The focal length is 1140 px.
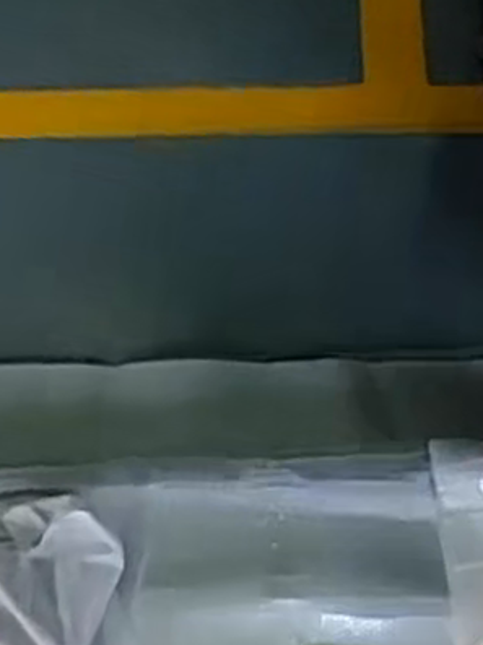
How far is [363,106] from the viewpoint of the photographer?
1.998 meters

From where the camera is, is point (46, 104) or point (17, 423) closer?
point (17, 423)

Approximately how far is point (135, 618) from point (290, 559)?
0.223 metres

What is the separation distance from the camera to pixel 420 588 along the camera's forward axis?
1.517m

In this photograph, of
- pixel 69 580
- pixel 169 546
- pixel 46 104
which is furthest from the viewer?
pixel 46 104

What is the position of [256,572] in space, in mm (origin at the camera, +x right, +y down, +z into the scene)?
(21, 343, 1559)

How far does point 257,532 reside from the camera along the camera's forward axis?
156.9 cm

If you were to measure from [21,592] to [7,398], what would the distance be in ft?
1.245

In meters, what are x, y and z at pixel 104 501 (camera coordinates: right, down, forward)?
(-0.182, 0.241, 1.545)

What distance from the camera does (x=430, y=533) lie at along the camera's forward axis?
156.1cm

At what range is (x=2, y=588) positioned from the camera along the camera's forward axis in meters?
1.433

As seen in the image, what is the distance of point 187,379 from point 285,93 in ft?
1.915

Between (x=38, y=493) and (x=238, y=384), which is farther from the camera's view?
(x=238, y=384)

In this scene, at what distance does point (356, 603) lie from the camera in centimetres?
149.1

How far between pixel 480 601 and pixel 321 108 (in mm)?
915

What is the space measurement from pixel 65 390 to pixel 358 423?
0.453m

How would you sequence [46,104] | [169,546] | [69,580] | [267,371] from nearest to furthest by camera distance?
[69,580], [169,546], [267,371], [46,104]

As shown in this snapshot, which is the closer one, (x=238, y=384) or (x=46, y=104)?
(x=238, y=384)

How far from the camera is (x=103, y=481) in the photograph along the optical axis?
5.048 feet

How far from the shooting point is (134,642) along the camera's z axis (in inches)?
57.48

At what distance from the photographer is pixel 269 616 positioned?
149.8 centimetres

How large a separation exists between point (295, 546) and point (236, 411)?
276mm

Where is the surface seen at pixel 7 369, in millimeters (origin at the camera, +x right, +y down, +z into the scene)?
(-344, 70, 1709)
